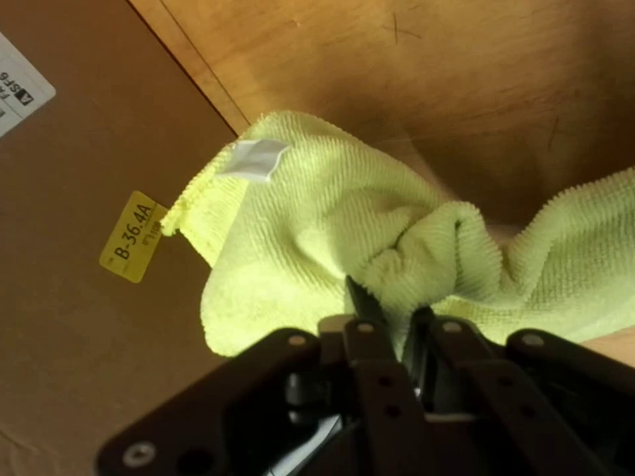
> How wide is the yellow sticker, for grasping purposes in cm?
approximately 2.4 cm
> How far is the cardboard box at (33, 297) from the white tag at (254, 159) in cm?
approximately 12.1 cm
> Please report the distance between the lens and the yellow sticker. I need it in cm.
approximately 25.5 cm
> What depth would a depth sensor at the camera report for the yellow-green cloth in cm?
approximately 17.4 cm
